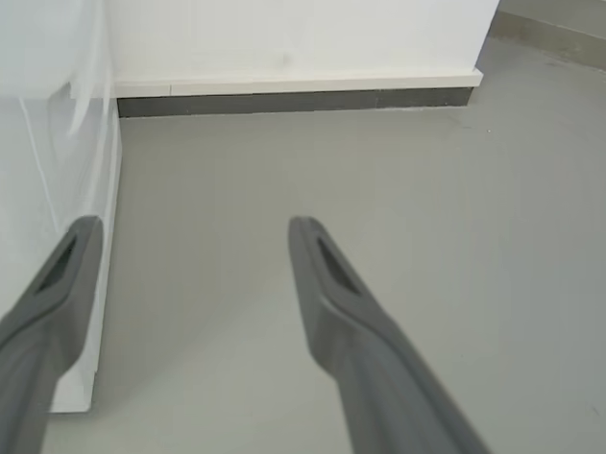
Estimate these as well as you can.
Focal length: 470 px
### If I'm looking through this camera, how far away is point (60, 103)? No need to be exact. Spell it out.
thirty-seven centimetres

### How far off is point (295, 75) from point (60, 103)? No need to be exact. Spell it out.
fifty-nine centimetres

### I need to know which is nearer the camera, point (409, 17) or point (86, 169).
point (86, 169)

### Compute the norm of the vector from point (37, 7) to point (130, 102). No need to be exact. Spell it out.
fifty-seven centimetres

### Does point (130, 102) sit beyond the 130 centimetres mark from the camera? Write 1 for yes and 0 for no.
0

### Farther one, point (585, 441) or point (295, 75)?
point (295, 75)

### depth from camera for point (37, 7)
No need to be exact. Spell it out.
thirty-one centimetres

